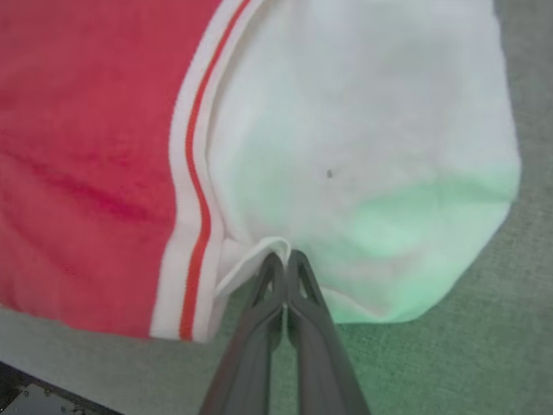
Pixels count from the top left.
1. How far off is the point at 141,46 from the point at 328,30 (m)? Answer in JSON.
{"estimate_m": 0.068}
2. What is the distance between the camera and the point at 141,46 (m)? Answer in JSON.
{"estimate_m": 0.108}
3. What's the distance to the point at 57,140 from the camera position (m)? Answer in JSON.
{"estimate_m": 0.116}
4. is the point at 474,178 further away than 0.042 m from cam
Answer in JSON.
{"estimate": true}
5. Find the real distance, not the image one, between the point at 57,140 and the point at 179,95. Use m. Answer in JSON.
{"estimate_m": 0.055}
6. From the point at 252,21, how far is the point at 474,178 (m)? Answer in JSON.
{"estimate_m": 0.089}
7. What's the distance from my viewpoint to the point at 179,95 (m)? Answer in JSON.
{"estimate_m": 0.106}
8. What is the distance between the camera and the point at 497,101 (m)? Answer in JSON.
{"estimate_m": 0.093}
